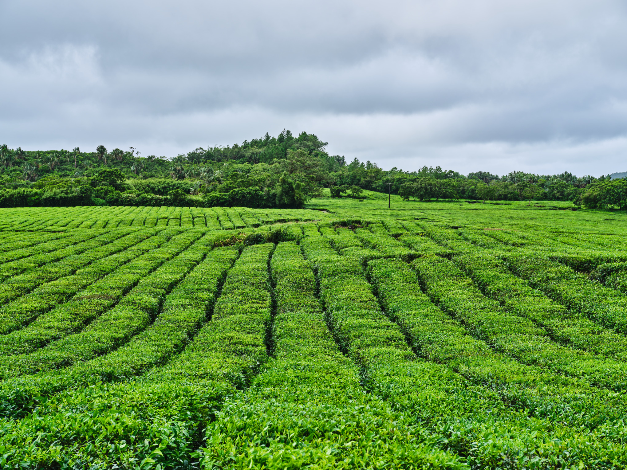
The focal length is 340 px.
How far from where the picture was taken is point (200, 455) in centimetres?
742

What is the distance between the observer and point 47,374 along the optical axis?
13672 mm

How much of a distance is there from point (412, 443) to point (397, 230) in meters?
40.9

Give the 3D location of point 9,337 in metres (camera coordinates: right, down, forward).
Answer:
(-15.28, 5.14, 17.36)

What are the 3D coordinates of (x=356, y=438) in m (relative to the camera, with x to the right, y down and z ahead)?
(1.02, 4.82, 8.16)

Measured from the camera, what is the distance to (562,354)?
15.8 meters

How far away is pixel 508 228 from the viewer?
53562mm

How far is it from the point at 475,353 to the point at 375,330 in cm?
528

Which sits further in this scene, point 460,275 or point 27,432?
point 460,275

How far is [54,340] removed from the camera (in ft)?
58.5

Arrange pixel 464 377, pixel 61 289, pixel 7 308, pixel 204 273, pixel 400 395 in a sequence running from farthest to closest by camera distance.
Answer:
pixel 204 273
pixel 61 289
pixel 7 308
pixel 464 377
pixel 400 395

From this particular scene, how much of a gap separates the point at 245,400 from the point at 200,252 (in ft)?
94.9

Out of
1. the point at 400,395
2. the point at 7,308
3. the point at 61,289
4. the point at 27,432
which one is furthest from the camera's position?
the point at 61,289

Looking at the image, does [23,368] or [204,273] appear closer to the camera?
[23,368]

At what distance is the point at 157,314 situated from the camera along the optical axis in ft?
74.5

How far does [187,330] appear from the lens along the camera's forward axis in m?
20.0

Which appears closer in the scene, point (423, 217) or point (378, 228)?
point (378, 228)

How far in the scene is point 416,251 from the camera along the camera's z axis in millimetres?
34031

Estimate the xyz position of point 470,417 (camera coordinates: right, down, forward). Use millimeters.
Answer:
(5023, 5852, 11062)

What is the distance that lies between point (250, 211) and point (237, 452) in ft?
235

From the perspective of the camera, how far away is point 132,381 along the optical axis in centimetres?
1177

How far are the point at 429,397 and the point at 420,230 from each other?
3715 cm

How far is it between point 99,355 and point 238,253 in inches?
850
